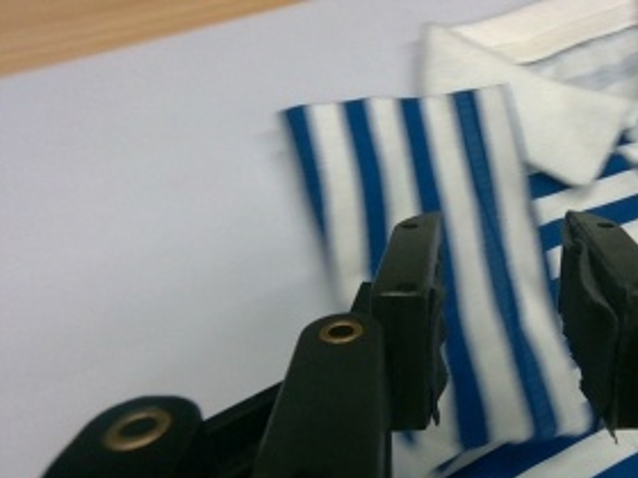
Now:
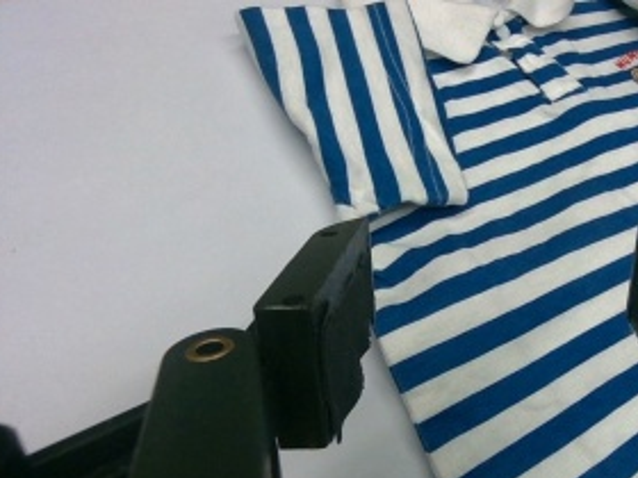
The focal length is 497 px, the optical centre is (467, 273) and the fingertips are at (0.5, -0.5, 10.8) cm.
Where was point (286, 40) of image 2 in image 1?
[340, 142]
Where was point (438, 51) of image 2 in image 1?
[546, 164]
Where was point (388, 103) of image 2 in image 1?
[472, 249]
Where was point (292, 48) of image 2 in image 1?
[348, 153]
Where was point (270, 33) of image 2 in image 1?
[320, 133]
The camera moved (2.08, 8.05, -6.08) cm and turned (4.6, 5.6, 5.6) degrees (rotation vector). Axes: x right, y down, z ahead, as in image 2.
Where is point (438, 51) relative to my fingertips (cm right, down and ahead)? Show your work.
In image 1: (546, 164)
Lens distortion: small
Corrected for the turn = (546, 164) rotated by (-4.6, -5.6, -5.6) degrees = (487, 201)
Parallax in y = 201 - 51 = 150 px
Pixels from centre = 201 - 273 = -72 px
Depth = (focal length * move down - pixels from centre * move ahead) / parallax = (497 * 8.05 - (-72) * (-6.08)) / 150 = (4000.85 - 437.76) / 150 = 3563.09 / 150 = 23.8 cm
Right of the camera = (x - centre x) * depth / focal length = (438 - 467) * 23.8 / 497 = -1.4 cm
Down from the camera = (y - centre y) * depth / focal length = (51 - 273) * 23.8 / 497 = -10.6 cm
Offset = (right, down, depth) - fingertips = (-1.4, -10.6, 23.8) - (0.5, -0.5, 10.8) = (-1.9, -10.1, 13.0) cm
Between the fingers? no
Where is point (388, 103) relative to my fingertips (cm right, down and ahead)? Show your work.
In image 1: (472, 249)
Lens distortion: small
Corrected for the turn = (472, 249) rotated by (-4.6, -5.6, -5.6) degrees = (423, 291)
Parallax in y = 291 - 103 = 188 px
Pixels from centre = 291 - 273 = 18 px
Depth = (focal length * move down - pixels from centre * move ahead) / parallax = (497 * 8.05 - 18 * (-6.08)) / 188 = (4000.85 - (-109.44)) / 188 = 4110.29 / 188 = 21.9 cm
Right of the camera = (x - centre x) * depth / focal length = (388 - 467) * 21.9 / 497 = -3.5 cm
Down from the camera = (y - centre y) * depth / focal length = (103 - 273) * 21.9 / 497 = -7.5 cm
Offset = (right, down, depth) - fingertips = (-3.5, -7.5, 21.9) - (0.5, -0.5, 10.8) = (-4.0, -7.0, 11.1) cm
Between the fingers? no
